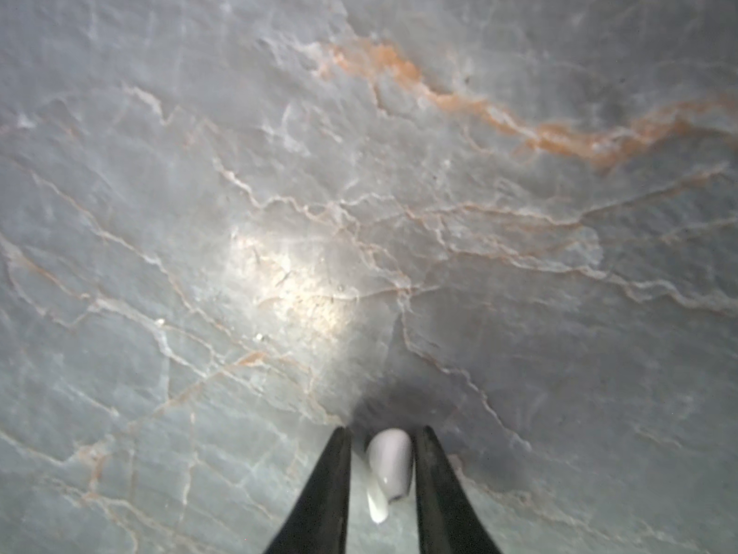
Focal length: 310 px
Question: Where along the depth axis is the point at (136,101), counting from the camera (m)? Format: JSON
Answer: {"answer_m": 0.089}

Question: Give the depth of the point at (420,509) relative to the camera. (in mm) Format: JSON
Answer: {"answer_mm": 83}

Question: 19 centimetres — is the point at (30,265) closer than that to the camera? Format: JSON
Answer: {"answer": true}

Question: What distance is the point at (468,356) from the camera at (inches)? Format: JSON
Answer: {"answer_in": 3.5}

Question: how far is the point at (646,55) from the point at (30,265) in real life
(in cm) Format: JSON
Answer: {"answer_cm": 18.4}

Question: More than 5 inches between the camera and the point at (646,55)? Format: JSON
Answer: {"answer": false}

